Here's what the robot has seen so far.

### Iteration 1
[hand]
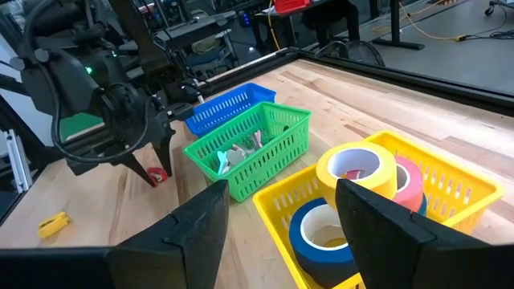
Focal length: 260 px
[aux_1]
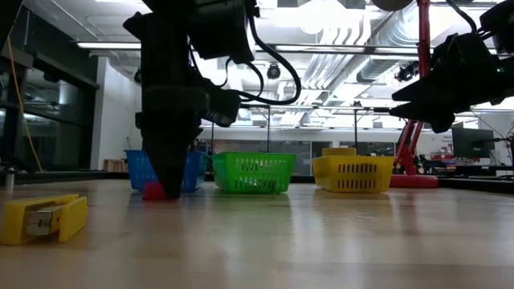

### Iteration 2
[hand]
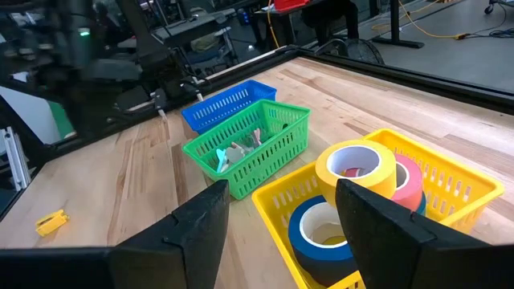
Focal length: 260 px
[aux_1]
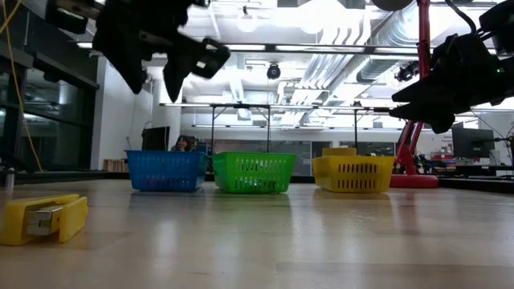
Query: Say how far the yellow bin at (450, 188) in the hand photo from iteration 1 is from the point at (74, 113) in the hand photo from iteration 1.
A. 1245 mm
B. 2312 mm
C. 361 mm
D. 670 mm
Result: C.
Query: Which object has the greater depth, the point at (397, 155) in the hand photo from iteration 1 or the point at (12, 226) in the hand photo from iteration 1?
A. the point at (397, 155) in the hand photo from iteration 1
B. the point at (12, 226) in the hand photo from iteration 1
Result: B.

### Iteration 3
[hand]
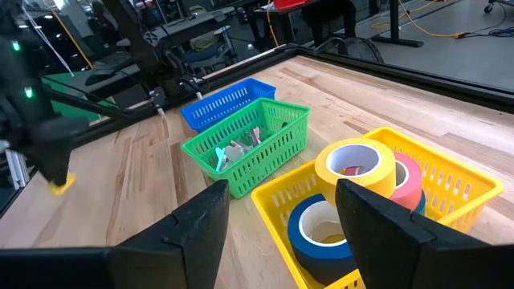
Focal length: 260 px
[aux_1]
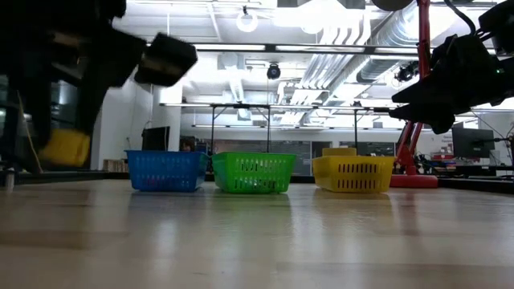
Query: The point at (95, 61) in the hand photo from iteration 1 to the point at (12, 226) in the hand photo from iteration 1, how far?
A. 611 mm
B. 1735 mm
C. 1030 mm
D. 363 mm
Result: D.
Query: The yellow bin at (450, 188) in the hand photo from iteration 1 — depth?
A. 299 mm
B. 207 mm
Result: B.
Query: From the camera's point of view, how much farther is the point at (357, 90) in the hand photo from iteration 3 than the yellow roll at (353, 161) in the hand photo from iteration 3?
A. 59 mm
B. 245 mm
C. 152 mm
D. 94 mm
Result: B.
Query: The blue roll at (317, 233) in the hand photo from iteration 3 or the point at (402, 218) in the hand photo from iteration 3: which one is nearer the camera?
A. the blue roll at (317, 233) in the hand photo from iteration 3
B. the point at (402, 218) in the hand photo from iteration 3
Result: B.
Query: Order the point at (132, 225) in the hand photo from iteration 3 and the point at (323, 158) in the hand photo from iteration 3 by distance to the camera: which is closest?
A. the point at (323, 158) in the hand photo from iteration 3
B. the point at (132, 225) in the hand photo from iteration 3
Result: A.
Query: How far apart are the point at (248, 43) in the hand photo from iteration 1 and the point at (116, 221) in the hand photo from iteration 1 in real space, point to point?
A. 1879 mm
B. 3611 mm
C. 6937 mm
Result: B.
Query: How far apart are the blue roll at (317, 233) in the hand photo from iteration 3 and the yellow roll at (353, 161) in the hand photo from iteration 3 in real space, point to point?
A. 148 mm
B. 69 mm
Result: B.
